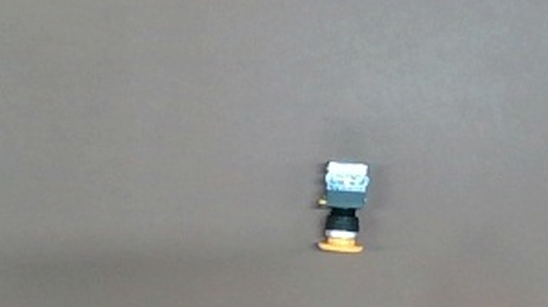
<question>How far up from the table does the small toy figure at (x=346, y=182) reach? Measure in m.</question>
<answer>0.027</answer>
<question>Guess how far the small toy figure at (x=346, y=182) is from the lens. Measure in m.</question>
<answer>0.606</answer>
